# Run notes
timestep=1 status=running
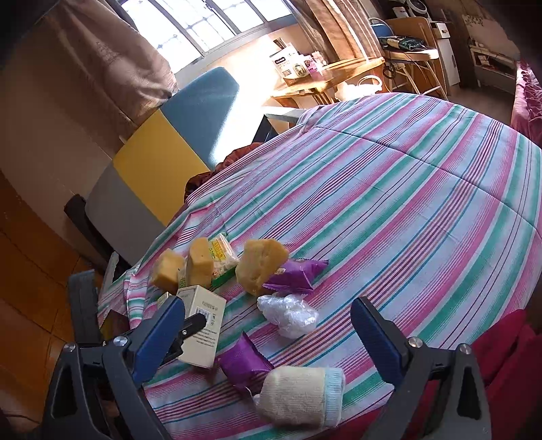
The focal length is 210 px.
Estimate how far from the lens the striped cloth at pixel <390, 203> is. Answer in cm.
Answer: 23.8 centimetres.
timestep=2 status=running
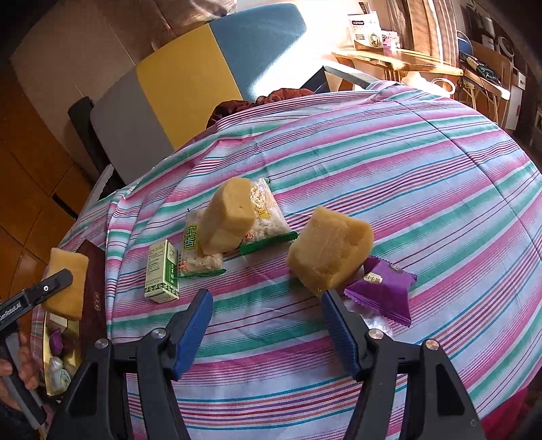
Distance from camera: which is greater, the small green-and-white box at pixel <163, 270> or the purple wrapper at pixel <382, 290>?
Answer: The small green-and-white box.
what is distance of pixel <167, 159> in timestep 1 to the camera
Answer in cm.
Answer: 88.0 centimetres.
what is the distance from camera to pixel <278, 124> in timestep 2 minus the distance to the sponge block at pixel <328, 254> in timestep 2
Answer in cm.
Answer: 20.7 centimetres.
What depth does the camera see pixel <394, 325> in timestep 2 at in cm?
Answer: 14.0 centimetres.
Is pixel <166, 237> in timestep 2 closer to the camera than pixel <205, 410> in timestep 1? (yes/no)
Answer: No.
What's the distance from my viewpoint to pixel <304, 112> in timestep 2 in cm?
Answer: 37.2 centimetres.
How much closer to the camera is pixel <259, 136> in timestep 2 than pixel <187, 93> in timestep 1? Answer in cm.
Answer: 42.0 centimetres.
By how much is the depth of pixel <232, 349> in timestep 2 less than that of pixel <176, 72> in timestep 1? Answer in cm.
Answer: 70.9 centimetres.
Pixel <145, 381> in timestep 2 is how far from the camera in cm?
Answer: 4.6 centimetres.
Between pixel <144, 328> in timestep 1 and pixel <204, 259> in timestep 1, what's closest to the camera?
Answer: Pixel <144, 328> in timestep 1.
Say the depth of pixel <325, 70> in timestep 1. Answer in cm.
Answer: 86.8 centimetres.
